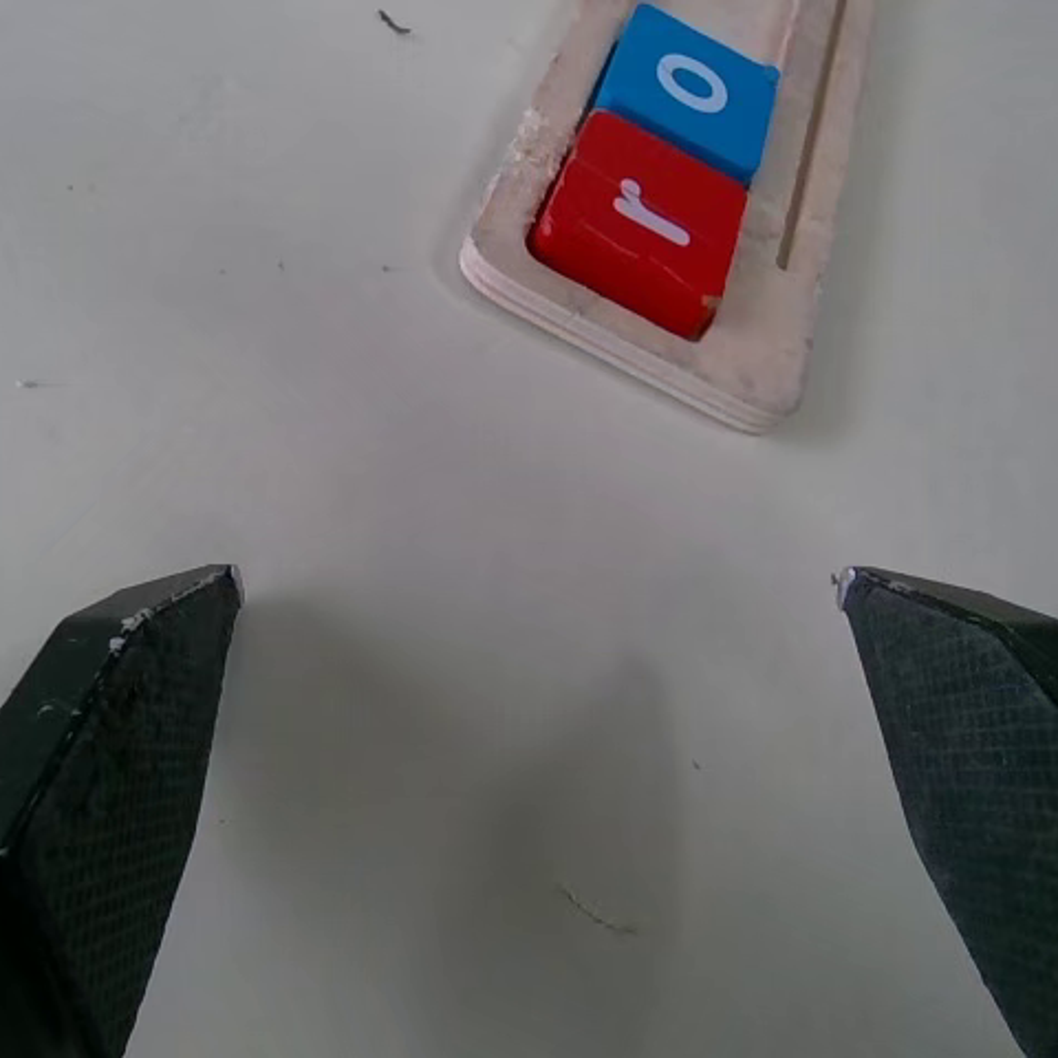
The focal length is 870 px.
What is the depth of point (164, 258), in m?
0.124
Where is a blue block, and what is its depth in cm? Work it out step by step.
Position in the image: (704, 98)
Endpoints: (615, 52), (766, 129)
Span in pixels = sqrt((766 - 615)^2 + (129 - 52)^2) = 169 px
Physical span ≈ 3.0 cm
Depth = focal length * physical span / span in pixels = 870 * 3.0 / 169 = 15.4 cm
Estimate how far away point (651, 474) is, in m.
0.133
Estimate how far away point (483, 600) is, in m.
0.117
